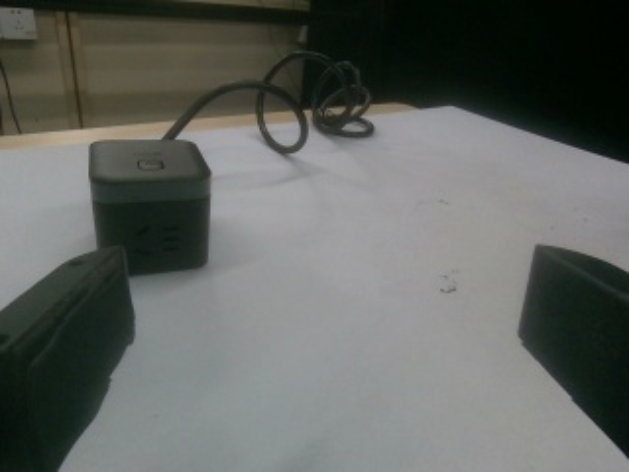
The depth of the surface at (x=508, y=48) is 971 millimetres.
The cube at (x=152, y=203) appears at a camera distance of 209 millimetres.
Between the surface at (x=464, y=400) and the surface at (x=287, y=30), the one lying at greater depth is the surface at (x=287, y=30).
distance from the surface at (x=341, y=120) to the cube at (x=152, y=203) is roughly 292 millimetres
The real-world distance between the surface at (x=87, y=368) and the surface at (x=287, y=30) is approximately 1819 millimetres.
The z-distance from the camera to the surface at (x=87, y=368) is 70 millimetres.
